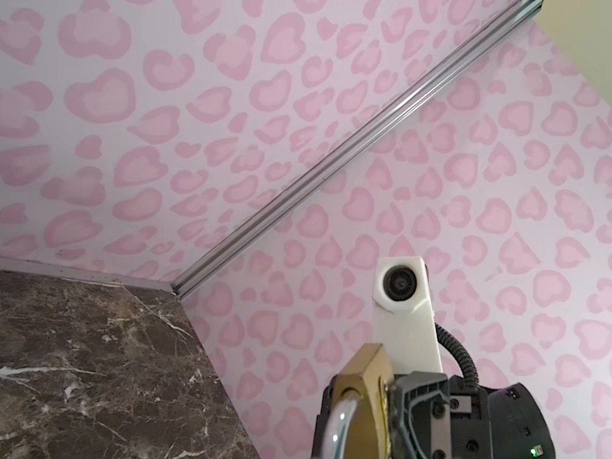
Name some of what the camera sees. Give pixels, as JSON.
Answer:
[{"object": "shackle", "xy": [338, 453]}]

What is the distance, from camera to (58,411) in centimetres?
49.2

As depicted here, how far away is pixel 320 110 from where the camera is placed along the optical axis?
0.723 m

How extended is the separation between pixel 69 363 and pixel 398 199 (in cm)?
59.2

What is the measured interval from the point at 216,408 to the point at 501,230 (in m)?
0.620

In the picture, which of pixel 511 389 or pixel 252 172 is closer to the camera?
pixel 511 389

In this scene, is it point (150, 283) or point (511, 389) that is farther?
point (150, 283)

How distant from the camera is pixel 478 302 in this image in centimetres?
70.7

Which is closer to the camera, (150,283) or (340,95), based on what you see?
(340,95)

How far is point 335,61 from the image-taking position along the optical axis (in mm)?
651

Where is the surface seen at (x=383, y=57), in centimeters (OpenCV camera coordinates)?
(14.2, -28.4, 69.8)

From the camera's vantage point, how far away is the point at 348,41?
63.1 cm

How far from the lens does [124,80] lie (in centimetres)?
50.8

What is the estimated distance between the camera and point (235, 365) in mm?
852

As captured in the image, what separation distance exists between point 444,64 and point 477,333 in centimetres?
52.7

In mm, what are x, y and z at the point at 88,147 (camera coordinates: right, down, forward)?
(-258, -91, 549)

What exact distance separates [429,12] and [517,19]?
9.67 inches

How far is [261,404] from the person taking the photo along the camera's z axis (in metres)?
0.815
